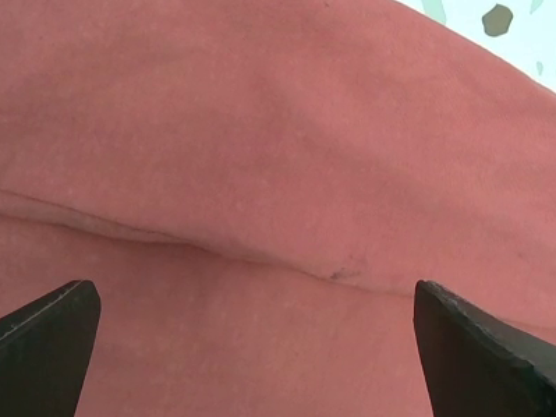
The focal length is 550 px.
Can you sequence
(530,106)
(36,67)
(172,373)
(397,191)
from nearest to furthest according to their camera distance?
(36,67) → (172,373) → (397,191) → (530,106)

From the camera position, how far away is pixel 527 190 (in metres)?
0.266

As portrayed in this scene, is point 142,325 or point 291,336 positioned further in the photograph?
point 291,336

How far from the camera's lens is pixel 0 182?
189mm

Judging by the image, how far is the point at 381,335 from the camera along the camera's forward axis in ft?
0.798

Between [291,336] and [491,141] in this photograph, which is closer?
[291,336]

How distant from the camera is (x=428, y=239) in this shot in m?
0.249

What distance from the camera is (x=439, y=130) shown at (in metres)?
0.247

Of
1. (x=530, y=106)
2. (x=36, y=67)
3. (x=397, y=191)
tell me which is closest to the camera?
(x=36, y=67)

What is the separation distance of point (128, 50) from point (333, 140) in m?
0.089

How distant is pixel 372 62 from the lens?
0.234m

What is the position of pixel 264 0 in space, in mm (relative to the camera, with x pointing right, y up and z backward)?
(-6, 83, -217)

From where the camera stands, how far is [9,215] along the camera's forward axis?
0.626 ft

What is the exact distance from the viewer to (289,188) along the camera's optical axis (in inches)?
8.85

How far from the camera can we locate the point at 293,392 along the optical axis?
0.756 ft

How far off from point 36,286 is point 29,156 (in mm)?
46

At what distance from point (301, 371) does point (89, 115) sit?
134 millimetres

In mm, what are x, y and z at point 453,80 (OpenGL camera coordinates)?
(81, 59, -248)

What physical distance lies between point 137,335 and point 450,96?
0.562ft

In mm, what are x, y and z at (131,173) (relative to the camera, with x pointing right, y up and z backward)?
(-55, 13, -204)

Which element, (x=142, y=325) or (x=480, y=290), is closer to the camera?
(x=142, y=325)

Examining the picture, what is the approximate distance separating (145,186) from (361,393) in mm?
131

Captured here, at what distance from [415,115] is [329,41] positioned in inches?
2.04
